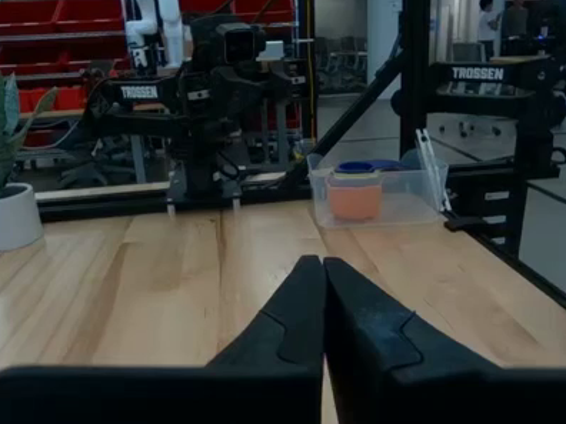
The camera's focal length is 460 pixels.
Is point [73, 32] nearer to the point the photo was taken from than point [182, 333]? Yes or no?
No.
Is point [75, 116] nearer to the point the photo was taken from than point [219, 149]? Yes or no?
No.
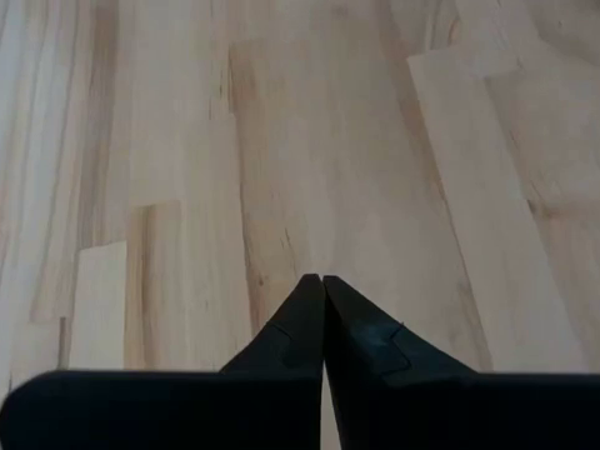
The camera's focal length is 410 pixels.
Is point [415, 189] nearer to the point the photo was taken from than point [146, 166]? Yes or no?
Yes.
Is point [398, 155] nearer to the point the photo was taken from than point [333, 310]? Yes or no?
No.
